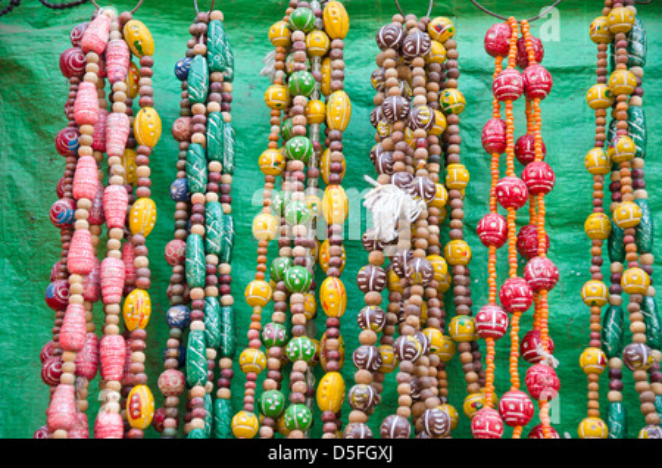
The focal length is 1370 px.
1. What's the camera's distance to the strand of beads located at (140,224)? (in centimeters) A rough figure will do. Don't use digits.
Seventy-four centimetres.
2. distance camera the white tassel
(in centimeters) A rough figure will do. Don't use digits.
Seventy-three centimetres.
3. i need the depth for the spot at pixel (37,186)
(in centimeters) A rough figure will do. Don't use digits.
Eighty centimetres.
